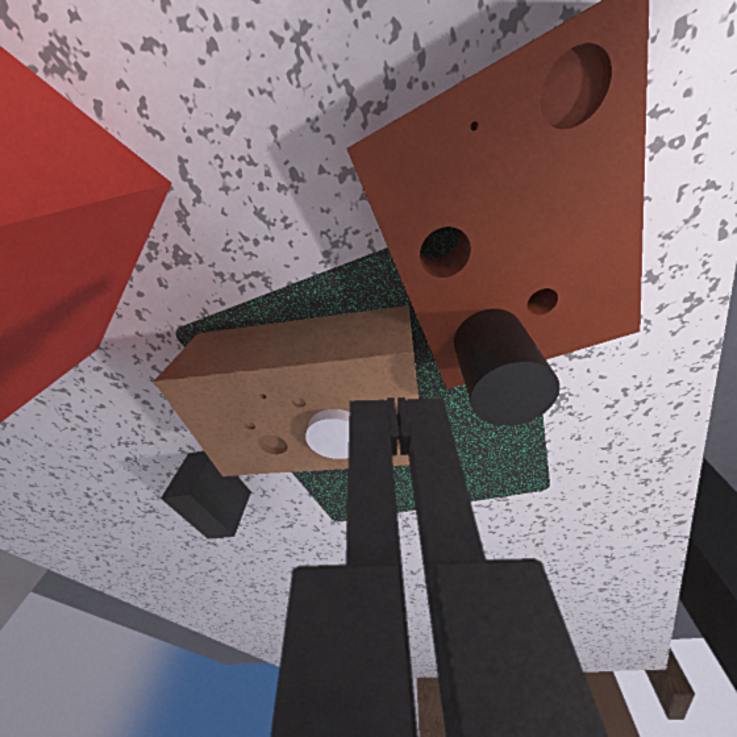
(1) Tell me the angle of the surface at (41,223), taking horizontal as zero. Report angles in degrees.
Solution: 90°
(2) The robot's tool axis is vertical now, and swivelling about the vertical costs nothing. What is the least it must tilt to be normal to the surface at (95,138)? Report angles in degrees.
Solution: 90°
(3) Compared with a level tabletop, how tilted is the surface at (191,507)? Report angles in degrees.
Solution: 1°
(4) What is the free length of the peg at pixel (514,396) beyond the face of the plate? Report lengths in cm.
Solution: 6 cm
